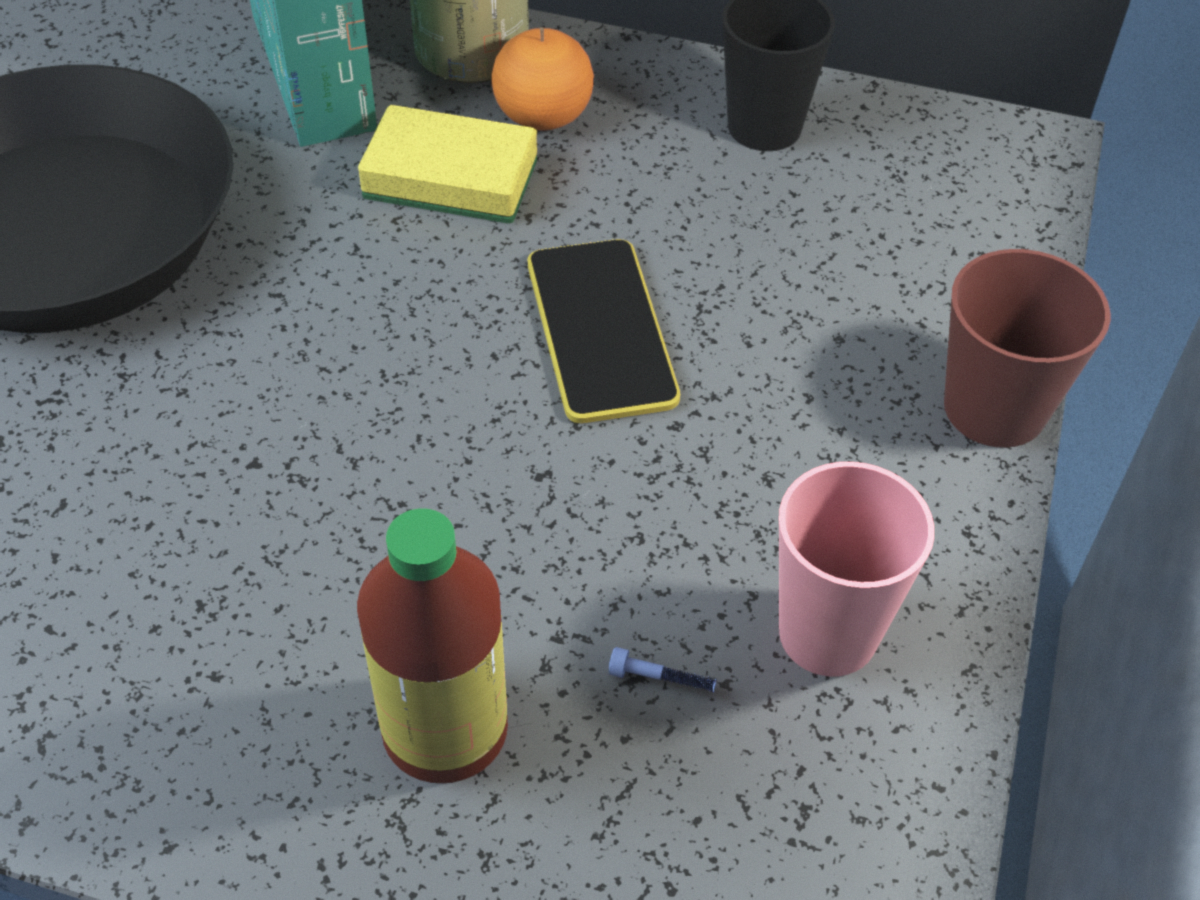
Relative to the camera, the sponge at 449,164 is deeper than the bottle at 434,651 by 349 mm.
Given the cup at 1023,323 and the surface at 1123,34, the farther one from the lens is the surface at 1123,34.
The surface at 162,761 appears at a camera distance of 785 mm.
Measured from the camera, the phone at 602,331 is 968 mm away.
